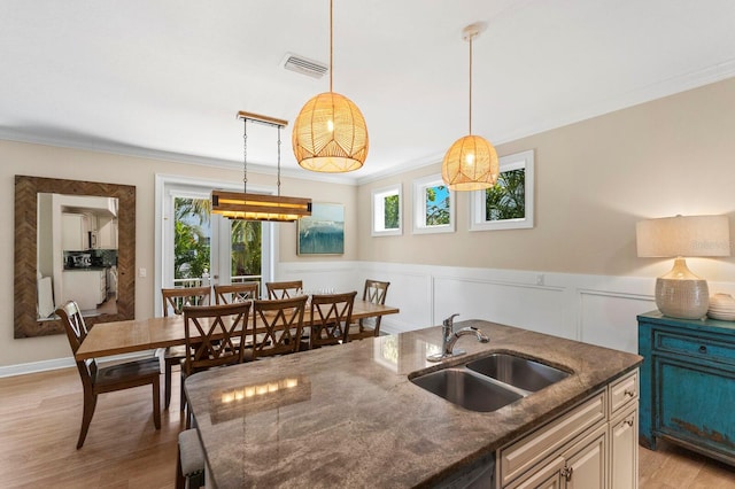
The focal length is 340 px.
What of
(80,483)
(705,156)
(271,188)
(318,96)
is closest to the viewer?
(318,96)

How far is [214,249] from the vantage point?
16.1 ft

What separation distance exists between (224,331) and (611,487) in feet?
7.67

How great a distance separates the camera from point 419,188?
4926mm

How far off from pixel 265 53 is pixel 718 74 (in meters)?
3.17

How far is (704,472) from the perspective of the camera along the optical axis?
2.17 m

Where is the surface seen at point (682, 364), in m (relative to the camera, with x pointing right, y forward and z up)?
(2.13, 2.27, -0.81)

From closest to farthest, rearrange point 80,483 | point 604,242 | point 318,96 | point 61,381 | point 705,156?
point 318,96 → point 80,483 → point 705,156 → point 604,242 → point 61,381

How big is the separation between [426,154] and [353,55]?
253 cm

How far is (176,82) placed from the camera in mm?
2594

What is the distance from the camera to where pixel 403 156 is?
4.72 metres

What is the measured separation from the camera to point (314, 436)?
99 centimetres

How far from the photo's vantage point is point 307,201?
3170mm

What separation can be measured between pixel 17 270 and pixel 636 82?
6222 mm

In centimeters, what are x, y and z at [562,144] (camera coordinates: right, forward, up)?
(190, 327, 98)

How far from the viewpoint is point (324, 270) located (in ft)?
19.0

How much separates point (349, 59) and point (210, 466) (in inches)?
91.8

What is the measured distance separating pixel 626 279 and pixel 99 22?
411 centimetres

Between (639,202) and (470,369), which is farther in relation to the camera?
(639,202)

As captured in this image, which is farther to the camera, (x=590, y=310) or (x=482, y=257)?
(x=482, y=257)

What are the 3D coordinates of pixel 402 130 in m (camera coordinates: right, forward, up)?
(0.38, 3.66, 1.25)

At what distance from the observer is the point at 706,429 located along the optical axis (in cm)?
217

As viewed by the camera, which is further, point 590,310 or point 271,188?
point 271,188
